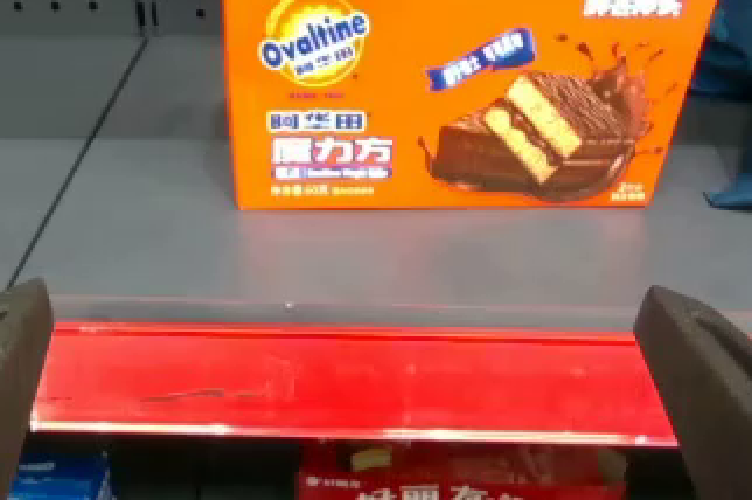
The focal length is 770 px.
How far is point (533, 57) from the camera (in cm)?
27.6
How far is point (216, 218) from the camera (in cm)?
31.3
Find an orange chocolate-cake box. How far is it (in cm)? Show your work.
Pixel: (470, 71)
Edges: (228, 71), (693, 66)
Size in the image = √((693 − 228)² + (71 − 66)²) = 465 px
Real size ≈ 17.0 cm
Distance from the camera = focal length × real size / size in the image = 770 × 17.0 / 465 = 28.2 cm
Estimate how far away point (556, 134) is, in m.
0.295
